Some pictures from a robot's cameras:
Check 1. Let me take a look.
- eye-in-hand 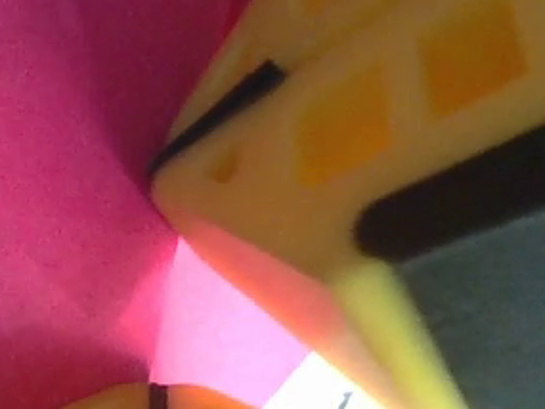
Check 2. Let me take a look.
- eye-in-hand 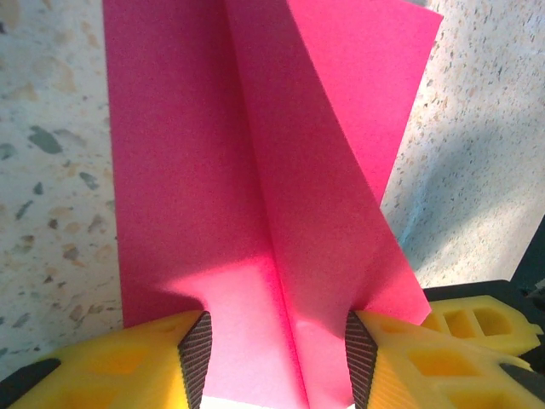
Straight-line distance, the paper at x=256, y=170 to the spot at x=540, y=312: 0.12 m.
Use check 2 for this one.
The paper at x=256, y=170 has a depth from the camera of 0.08 m.
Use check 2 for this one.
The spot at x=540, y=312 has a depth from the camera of 0.12 m.
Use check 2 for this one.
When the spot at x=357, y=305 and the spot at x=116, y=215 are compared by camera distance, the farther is the spot at x=357, y=305.
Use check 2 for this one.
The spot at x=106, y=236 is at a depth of 0.07 m.
